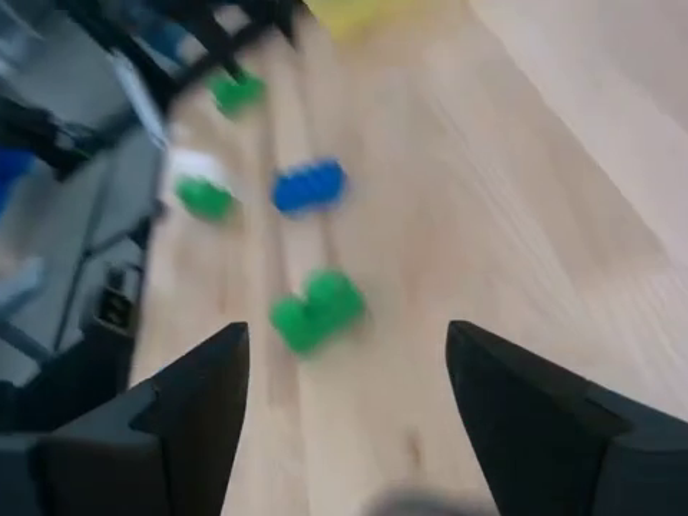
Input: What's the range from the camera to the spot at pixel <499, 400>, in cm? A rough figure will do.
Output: 8
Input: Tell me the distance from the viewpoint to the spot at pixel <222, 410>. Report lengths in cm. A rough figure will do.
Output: 8
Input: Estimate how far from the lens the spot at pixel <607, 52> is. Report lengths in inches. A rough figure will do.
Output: 14
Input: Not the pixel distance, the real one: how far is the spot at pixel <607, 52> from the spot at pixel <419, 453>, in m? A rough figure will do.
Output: 0.31
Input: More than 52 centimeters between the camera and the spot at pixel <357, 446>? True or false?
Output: false
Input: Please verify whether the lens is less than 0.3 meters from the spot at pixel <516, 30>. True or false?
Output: false
